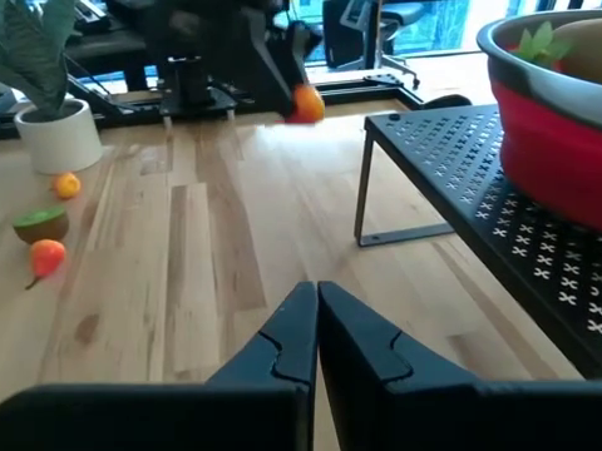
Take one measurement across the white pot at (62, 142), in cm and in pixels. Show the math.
Actual size: about 9.2 cm
Edge pixels: (27, 147), (95, 125)
Size in the image = sqrt((95 - 27)^2 + (147 - 125)^2) = 71 px
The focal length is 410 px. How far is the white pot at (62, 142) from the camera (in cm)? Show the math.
Depth = focal length * actual size / size in the image = 410 * 9.2 / 71 = 53.1 cm
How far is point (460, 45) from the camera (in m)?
3.571
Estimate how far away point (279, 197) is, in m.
0.498
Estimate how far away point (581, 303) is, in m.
0.171
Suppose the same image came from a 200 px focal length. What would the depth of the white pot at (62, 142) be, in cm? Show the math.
Depth = focal length * actual size / size in the image = 200 * 9.2 / 71 = 25.9 cm
